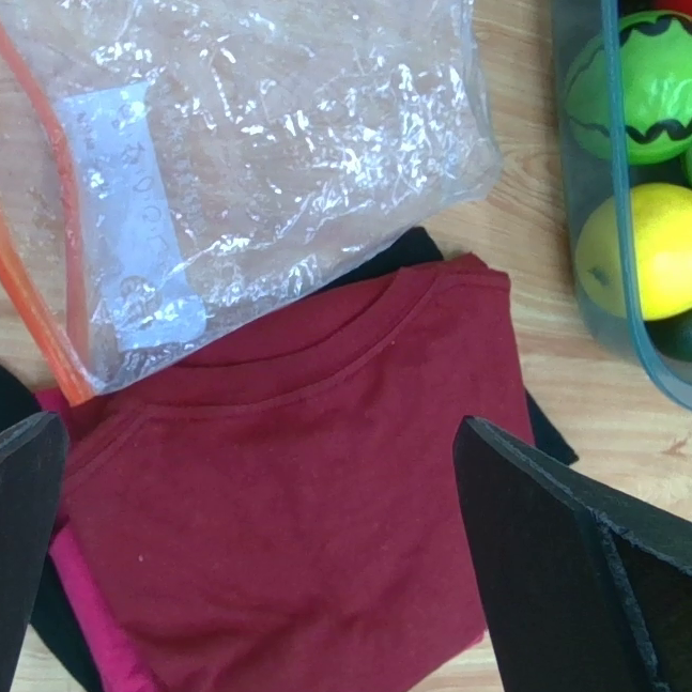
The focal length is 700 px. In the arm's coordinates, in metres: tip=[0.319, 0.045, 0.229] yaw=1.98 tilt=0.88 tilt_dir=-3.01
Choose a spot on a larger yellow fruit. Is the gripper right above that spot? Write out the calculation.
Larger yellow fruit: pixel (683, 234)
Going straight down, the gripper lands at: (147, 373)
Error right in the picture ≈ 0.291 m
Error up in the picture ≈ 0.073 m
Picture right, in the arm's axes = (cos(yaw), sin(yaw)) = (cos(1.98), sin(1.98)) = (-0.398, 0.917)
Picture up, in the arm's axes = (-sin(yaw), cos(yaw)) = (-0.917, -0.398)
Move = error right × picture right + error up × picture up = 0.291 × (-0.398, 0.917) + 0.073 × (-0.917, -0.398) = (-0.183, 0.238) m
Goal = tip + move = (0.319, 0.045) + (-0.183, 0.238) = (0.136, 0.283) m
Distance to move = √((-0.183)² + 0.238²) = 0.300 m
Lined up (within 0.02 m)? 0.300 ≥ 0.02, so no
